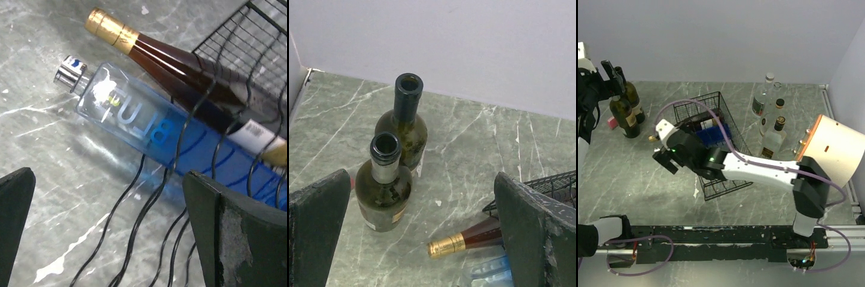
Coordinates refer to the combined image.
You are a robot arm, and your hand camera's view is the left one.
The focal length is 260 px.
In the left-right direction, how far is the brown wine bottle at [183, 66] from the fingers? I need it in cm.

8.0 cm to the right

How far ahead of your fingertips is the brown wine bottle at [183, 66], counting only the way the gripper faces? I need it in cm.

17.9 cm

